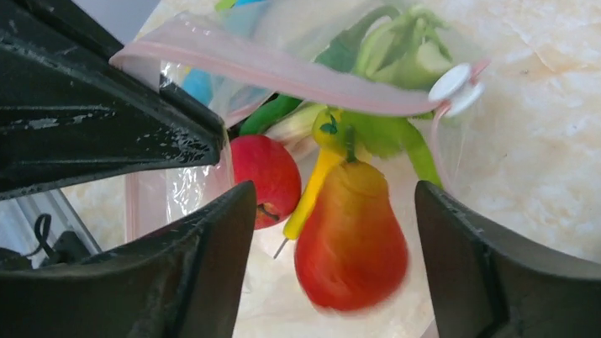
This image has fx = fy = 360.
<question>Could you estimate how far the apple is from the camera?</question>
<answer>27.8 centimeters</answer>
<question>What's the sideways correction so the jaws line up with the apple?</question>
<answer>5.9 centimeters to the left</answer>
